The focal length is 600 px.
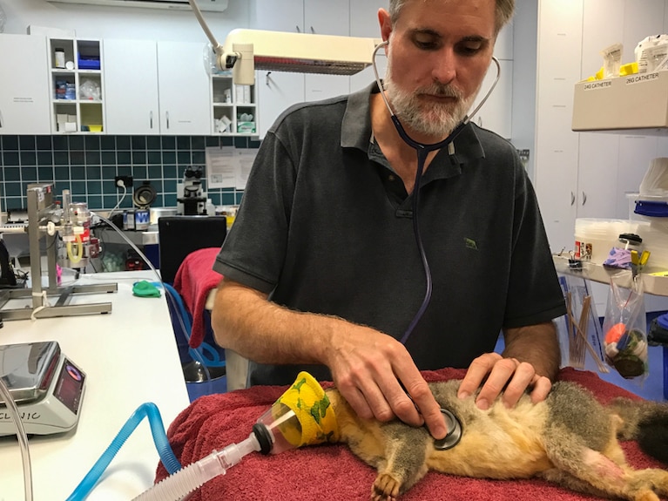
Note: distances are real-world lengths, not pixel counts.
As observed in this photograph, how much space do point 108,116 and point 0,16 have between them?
108 cm

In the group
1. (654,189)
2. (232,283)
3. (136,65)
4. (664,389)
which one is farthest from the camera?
(136,65)

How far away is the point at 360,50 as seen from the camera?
2559 mm

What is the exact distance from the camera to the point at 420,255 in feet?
3.88

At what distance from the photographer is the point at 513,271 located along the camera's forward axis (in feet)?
4.17

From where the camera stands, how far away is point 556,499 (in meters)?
0.72

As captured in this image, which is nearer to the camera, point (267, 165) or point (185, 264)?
point (267, 165)

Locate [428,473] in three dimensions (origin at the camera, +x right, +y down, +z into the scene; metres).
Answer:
(0.12, 0.29, 0.77)

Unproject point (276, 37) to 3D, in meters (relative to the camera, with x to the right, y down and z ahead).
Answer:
(-0.24, -0.88, 2.46)

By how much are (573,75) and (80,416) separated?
4.42m

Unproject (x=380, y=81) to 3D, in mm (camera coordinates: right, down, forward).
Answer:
(94, -343, 1208)

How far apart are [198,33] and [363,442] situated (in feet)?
14.8

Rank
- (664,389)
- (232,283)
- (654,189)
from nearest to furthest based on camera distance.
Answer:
(232,283) → (654,189) → (664,389)

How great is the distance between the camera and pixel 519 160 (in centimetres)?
130

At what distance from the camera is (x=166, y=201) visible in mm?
4765

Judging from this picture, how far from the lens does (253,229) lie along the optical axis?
1.12 m

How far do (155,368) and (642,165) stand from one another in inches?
180

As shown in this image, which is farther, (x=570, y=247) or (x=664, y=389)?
(x=570, y=247)

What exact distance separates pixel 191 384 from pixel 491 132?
266cm

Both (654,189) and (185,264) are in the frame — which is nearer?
(654,189)

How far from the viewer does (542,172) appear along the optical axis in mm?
4599

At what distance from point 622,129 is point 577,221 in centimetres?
33

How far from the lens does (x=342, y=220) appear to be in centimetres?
118
